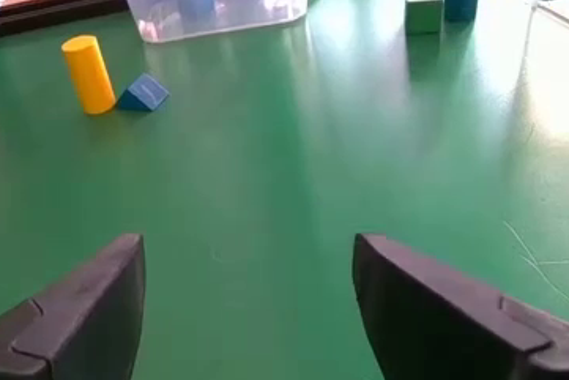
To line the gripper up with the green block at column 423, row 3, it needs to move 18 centimetres to the right.
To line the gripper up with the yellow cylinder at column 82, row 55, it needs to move 11 centimetres to the left.
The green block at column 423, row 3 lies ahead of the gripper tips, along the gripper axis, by 39 centimetres.
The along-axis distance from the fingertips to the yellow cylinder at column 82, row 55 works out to 33 centimetres.
